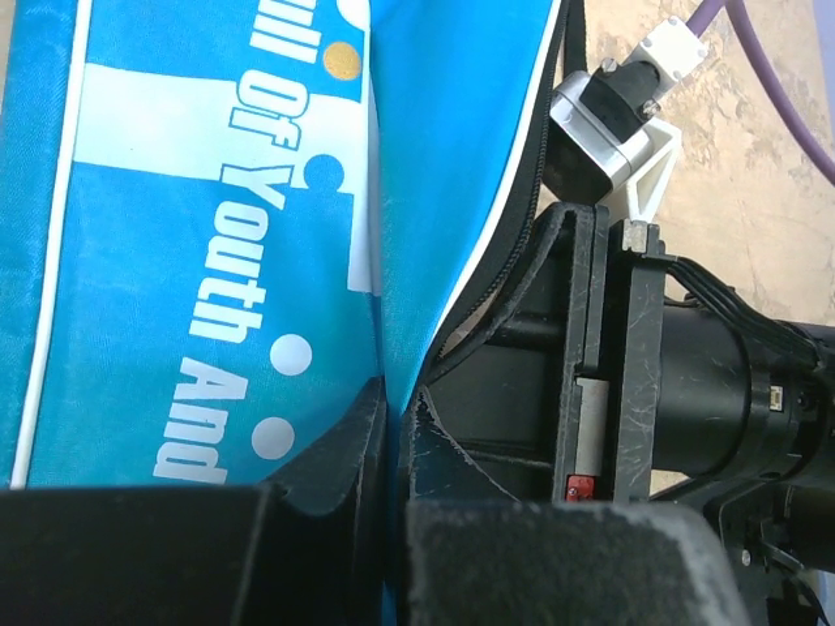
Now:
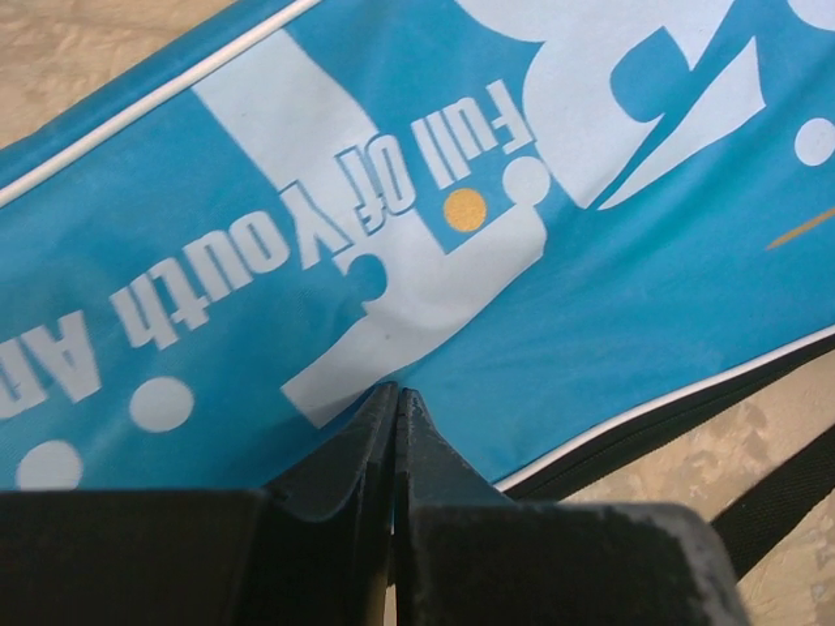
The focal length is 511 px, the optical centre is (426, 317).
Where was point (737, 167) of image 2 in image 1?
out of view
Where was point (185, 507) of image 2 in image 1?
on the gripper
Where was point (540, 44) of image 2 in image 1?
out of view
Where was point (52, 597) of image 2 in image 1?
on the gripper
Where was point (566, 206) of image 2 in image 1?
out of view
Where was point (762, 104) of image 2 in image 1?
out of view
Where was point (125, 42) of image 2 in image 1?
out of view
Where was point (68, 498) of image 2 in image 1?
on the gripper
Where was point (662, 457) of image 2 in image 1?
hidden
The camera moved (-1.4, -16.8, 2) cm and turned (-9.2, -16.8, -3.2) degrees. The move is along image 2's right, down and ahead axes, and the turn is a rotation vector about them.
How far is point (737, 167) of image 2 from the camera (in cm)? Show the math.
In image 1: out of view, so can't triangulate
Depth ≈ 16.8 cm
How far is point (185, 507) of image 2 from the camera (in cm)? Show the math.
In image 1: it moves with the camera, so can't triangulate
Depth ≈ 3.3 cm
